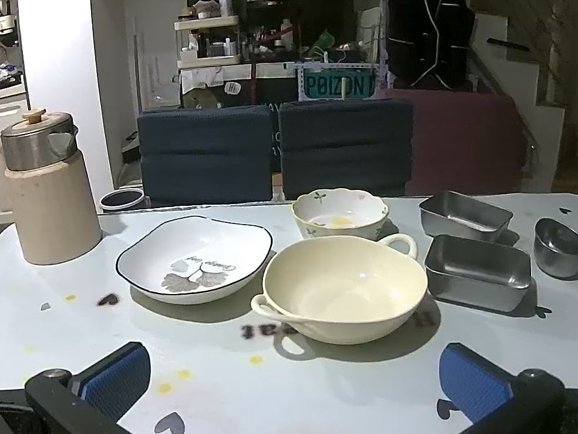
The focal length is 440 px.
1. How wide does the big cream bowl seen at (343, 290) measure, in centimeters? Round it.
18 centimeters.
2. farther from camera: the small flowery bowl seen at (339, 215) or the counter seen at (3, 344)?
The small flowery bowl.
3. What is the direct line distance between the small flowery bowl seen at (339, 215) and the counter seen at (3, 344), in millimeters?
544 millimeters.
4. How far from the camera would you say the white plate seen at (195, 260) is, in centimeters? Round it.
62 centimeters.
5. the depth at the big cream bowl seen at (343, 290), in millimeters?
550 millimeters.
